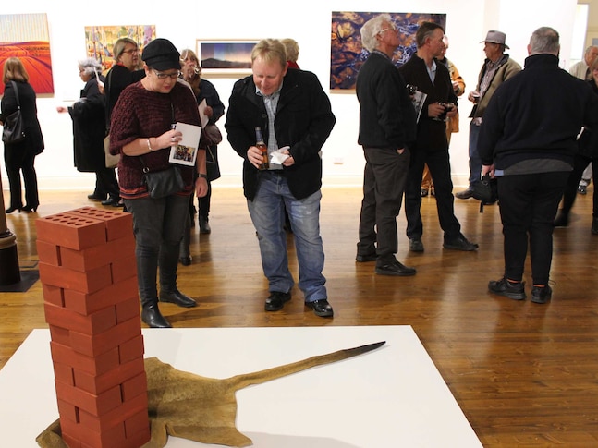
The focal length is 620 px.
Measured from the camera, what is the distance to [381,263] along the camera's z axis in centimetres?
462

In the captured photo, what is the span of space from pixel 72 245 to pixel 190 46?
6442mm

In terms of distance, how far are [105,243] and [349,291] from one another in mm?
2628

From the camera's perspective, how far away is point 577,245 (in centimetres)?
546

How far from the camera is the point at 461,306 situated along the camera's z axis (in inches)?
158

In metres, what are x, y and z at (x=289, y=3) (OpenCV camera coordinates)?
(-0.12, -2.77, 7.72)

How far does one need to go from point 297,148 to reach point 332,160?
4.87m

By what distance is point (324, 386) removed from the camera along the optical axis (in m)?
2.53

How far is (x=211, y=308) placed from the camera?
3.92 m

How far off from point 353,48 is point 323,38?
1.33ft

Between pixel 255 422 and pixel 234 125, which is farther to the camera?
pixel 234 125

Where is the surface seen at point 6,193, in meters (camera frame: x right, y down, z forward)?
(-3.83, -0.40, 7.89)

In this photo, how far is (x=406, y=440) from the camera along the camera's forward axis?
7.12 feet

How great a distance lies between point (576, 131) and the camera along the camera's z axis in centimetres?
383

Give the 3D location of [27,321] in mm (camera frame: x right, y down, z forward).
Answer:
(-1648, 594, 3653)

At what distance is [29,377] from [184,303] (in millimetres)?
1423

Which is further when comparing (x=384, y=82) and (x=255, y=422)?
(x=384, y=82)

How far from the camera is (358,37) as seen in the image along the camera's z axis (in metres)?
7.88

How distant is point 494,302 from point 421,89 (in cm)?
171

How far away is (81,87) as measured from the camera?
7.78m

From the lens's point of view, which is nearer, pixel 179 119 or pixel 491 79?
pixel 179 119

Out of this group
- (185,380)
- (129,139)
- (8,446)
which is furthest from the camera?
(129,139)

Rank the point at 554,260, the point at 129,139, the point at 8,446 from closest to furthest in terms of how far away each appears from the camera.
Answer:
the point at 8,446, the point at 129,139, the point at 554,260
